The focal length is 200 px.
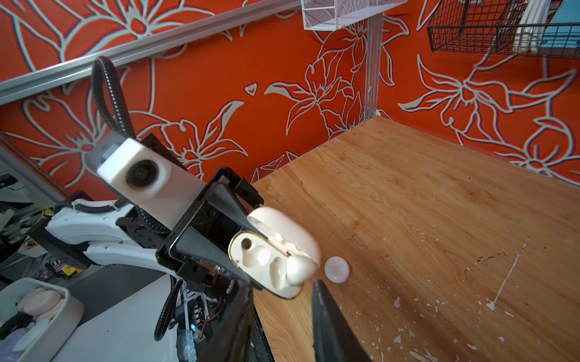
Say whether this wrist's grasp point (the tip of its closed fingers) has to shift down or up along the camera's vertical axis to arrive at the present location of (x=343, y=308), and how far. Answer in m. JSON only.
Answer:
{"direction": "down", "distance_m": 0.180}

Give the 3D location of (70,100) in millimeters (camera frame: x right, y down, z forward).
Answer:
(-458, -152, 439)

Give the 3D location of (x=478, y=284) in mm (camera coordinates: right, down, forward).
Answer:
(345, 180, 358)

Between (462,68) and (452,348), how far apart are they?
627 mm

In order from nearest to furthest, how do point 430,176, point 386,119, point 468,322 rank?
1. point 468,322
2. point 430,176
3. point 386,119

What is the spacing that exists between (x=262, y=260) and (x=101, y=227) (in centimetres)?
36.1

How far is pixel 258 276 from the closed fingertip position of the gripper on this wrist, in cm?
3.6

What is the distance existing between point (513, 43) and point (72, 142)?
0.92m

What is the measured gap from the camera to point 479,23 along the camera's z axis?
0.48 m

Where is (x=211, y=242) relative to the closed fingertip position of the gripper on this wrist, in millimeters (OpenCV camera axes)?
(-54, -1, 62)

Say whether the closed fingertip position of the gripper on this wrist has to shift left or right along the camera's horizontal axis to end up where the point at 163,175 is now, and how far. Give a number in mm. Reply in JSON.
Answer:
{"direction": "left", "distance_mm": 88}

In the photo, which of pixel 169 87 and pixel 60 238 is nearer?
pixel 60 238

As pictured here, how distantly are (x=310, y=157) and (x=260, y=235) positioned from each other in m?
0.61

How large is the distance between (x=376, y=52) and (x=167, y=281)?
94.8cm

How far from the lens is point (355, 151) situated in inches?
27.70

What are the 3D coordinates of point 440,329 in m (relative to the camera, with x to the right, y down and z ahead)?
(0.252, 0.232, 0.326)

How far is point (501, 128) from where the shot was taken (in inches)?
21.30

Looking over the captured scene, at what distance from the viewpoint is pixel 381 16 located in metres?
0.69

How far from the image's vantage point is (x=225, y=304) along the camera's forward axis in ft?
1.37

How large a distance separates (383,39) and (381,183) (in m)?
0.50

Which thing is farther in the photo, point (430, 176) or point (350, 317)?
point (430, 176)

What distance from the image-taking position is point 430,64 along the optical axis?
0.62 meters

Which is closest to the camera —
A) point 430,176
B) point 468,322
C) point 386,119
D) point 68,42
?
point 468,322

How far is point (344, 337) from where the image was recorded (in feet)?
0.20

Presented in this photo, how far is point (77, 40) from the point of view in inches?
15.96

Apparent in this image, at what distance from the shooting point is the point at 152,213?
0.557ft

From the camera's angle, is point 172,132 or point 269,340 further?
point 172,132
